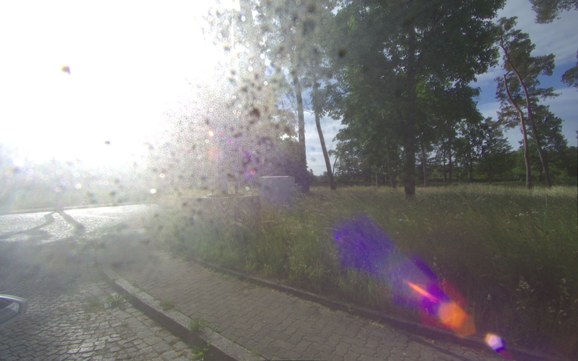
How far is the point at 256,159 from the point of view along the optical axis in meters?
23.5

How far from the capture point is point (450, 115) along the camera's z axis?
1559 cm

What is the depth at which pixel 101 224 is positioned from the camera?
40.4 feet

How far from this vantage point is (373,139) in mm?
16933

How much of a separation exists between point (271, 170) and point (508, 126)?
159ft

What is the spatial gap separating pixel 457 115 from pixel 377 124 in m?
4.10

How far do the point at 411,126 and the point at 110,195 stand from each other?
24728mm

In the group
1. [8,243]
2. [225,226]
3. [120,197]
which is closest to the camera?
[225,226]

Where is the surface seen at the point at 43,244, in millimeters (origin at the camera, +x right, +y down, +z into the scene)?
(-6581, 1493, 7900)

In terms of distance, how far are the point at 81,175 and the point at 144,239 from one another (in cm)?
5386

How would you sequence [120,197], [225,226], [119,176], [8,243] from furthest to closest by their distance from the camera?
[119,176] > [120,197] > [8,243] > [225,226]

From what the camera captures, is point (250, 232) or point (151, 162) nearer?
point (250, 232)

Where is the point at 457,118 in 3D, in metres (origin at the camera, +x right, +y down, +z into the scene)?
(8.88, -3.44, 15.63)

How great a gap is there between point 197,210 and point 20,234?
7117mm

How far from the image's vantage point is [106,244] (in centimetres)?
748

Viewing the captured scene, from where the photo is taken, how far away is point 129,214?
16041 mm

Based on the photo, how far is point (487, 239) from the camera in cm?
379

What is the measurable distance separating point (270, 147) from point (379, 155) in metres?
8.39

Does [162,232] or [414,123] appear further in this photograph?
[414,123]

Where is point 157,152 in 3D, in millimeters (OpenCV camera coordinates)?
(-19776, -4927, 44423)

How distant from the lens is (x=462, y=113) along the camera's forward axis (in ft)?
52.8

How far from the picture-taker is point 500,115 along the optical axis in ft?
151
